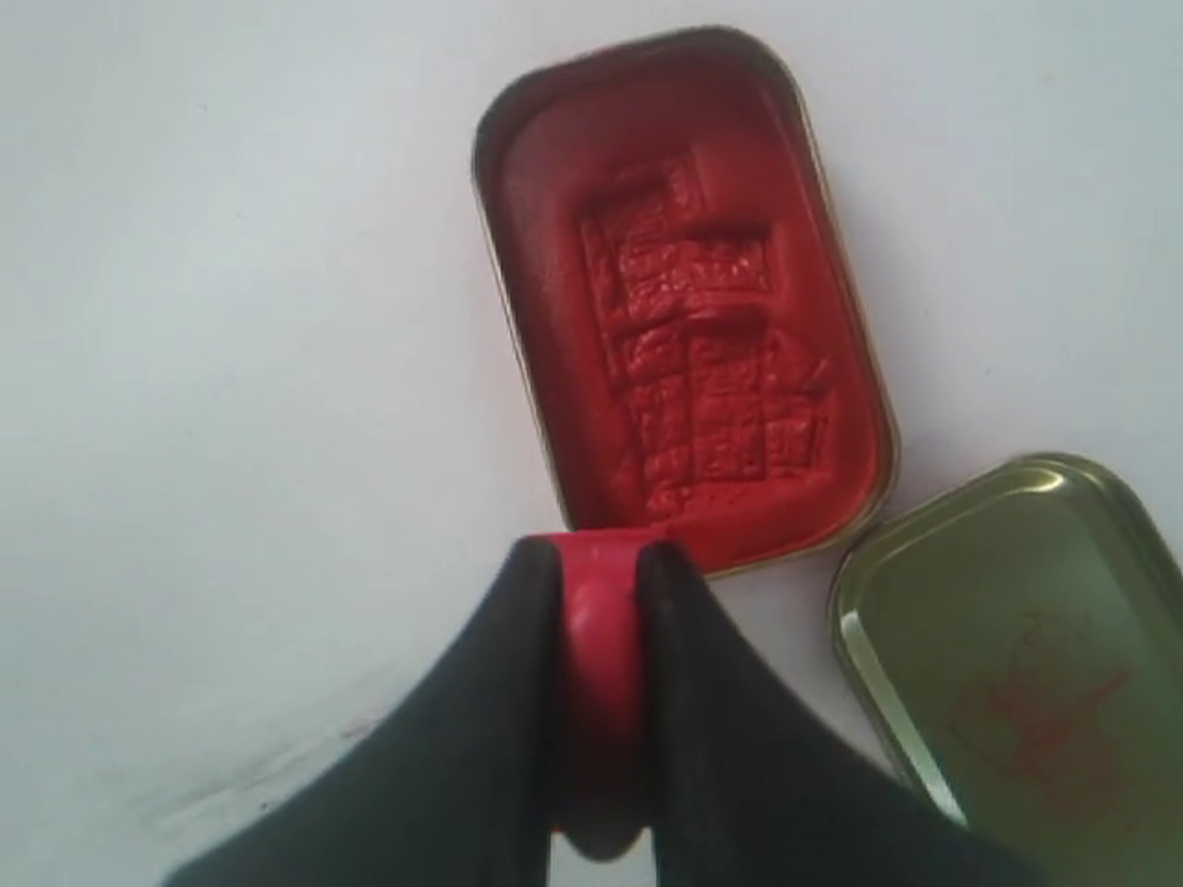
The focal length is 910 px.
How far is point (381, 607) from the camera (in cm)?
23.7
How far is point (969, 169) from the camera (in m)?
0.238
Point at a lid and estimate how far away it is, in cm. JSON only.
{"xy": [684, 309], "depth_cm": 21.9}
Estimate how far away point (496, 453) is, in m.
0.238
